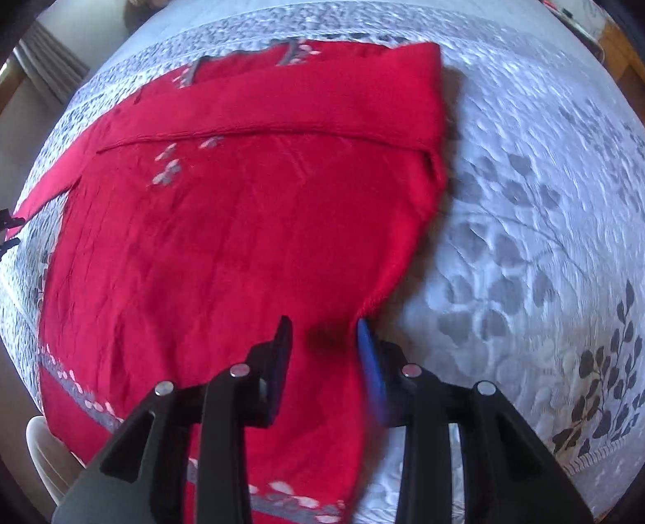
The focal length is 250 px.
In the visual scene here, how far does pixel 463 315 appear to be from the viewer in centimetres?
12.9

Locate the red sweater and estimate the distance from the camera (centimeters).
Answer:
[225,238], 16.1 centimeters

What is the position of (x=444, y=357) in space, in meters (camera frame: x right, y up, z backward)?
(0.069, -0.054, -0.124)

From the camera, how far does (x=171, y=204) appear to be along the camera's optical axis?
0.18m

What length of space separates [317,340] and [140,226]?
174mm

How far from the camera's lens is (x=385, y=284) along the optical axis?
140 mm

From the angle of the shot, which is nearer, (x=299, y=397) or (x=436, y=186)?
(x=299, y=397)

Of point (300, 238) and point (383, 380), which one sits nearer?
point (383, 380)

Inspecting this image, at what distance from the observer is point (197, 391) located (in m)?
0.07

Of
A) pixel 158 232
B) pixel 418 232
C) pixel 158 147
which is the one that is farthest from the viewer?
pixel 158 147

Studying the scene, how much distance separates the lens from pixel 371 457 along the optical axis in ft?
0.37

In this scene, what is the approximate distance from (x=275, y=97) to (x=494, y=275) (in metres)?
0.23

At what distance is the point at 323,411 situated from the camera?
0.417 ft

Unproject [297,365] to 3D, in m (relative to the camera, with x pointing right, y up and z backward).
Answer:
(-0.014, -0.057, -0.133)

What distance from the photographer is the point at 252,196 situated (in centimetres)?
16.8

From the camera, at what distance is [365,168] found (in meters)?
0.16

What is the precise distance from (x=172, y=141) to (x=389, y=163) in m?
0.21

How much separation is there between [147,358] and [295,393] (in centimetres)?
11.1
